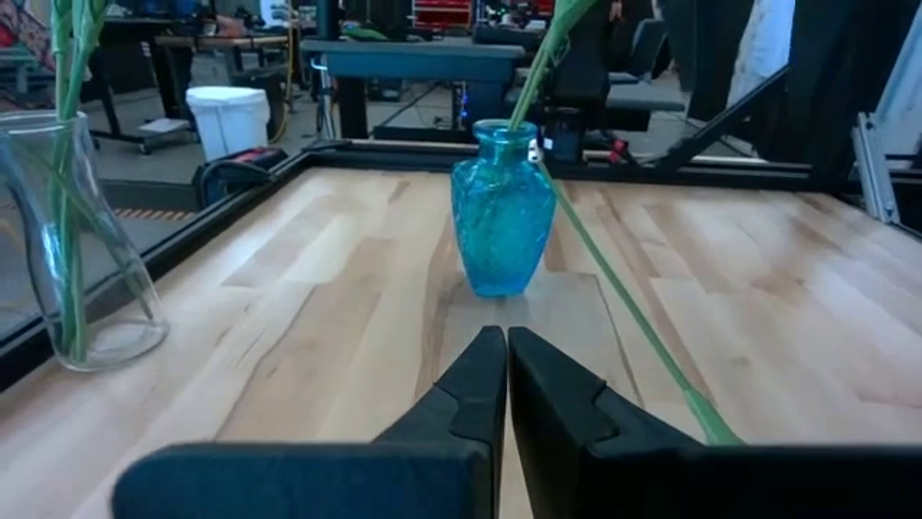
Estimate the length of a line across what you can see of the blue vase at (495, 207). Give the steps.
True span ≈ 6.8 cm
Edge pixels: (453, 207), (553, 207)
Span in the image = 553 - 453 = 100 px
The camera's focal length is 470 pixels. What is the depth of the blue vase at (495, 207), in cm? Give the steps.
Distance = focal length × true span / span in the image = 470 × 6.8 / 100 = 32.0 cm
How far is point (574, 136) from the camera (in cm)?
63.9
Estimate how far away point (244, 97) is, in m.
2.75
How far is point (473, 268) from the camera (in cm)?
33.4
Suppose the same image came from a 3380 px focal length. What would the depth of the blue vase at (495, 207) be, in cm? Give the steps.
Distance = focal length × true span / span in the image = 3380 × 6.8 / 100 = 229.8 cm
